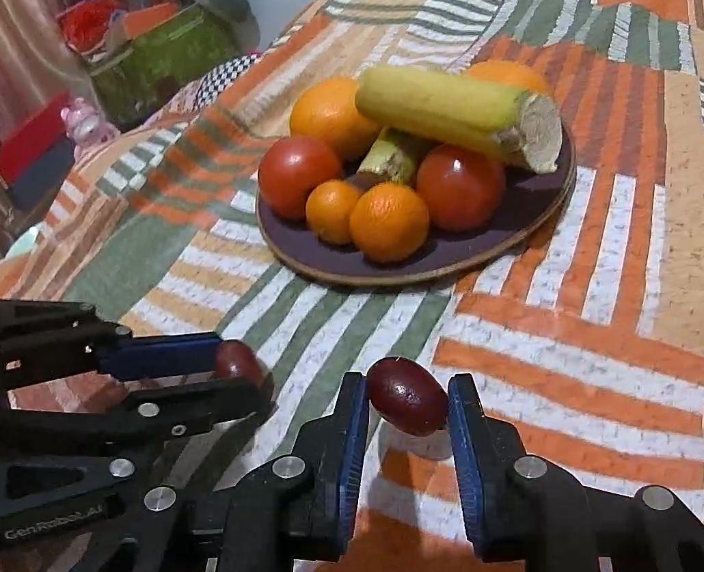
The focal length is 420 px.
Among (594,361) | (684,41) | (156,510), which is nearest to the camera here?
(156,510)

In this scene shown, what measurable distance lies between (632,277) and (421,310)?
9.6cm

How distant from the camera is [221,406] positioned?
146mm

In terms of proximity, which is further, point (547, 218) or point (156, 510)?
point (547, 218)

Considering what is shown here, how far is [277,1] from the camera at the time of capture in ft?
4.257

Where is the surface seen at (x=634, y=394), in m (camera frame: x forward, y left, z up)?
(0.130, -0.105, -0.042)

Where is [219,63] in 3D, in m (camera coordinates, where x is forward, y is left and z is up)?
(1.425, 0.539, 0.852)

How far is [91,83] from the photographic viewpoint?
1.309m

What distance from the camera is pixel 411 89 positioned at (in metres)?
0.182

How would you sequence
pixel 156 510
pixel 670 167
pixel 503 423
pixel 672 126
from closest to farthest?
1. pixel 156 510
2. pixel 503 423
3. pixel 670 167
4. pixel 672 126

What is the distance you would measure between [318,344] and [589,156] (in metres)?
0.187

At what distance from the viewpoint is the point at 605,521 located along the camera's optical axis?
5.7 cm

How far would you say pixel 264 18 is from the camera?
4.519 feet

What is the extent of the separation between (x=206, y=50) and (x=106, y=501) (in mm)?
1651

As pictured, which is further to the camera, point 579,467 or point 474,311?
point 474,311

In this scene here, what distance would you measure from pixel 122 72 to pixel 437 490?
1.633m

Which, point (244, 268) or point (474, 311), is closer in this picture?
point (474, 311)

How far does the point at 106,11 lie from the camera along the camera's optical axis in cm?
115.7

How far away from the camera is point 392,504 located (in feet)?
0.432

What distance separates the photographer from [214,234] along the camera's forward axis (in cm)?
27.6

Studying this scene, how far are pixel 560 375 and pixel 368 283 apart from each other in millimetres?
93

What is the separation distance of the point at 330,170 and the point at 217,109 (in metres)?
0.185

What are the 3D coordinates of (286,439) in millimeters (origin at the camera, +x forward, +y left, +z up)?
(161, 27, -61)
